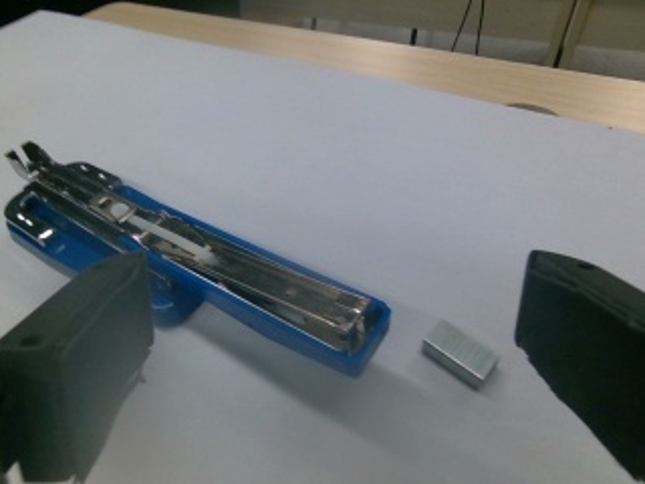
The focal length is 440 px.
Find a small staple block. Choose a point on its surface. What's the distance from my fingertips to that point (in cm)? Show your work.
Where the fingertips would meet: pixel (328, 266), depth ≈ 11.2 cm
Small staple block: pixel (460, 355), depth ≈ 15.6 cm
Ahead = object depth − fingertip depth = 15.6 − 11.2 = 4.4 cm
Right of the fingertips ≈ 5.1 cm
Down from the fingertips ≈ 3.4 cm
Total distance = √(ahead² + right² + down²) = √(4.4² + 5.1² + 3.4²) = 7.5 cm
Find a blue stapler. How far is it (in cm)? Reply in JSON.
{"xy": [200, 273], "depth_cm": 16.4}
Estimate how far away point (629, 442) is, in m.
0.067
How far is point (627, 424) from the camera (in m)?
0.067
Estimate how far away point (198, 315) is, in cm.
19.0
